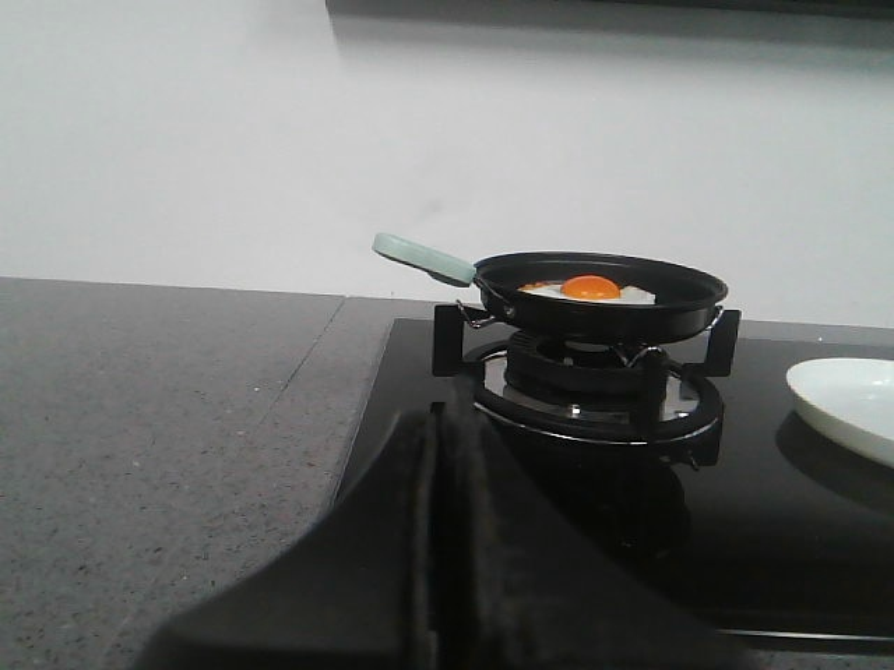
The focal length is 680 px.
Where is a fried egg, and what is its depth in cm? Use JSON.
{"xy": [590, 289], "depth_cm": 46.3}
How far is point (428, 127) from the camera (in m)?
0.704
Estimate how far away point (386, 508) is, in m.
0.087
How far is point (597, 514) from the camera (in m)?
0.325
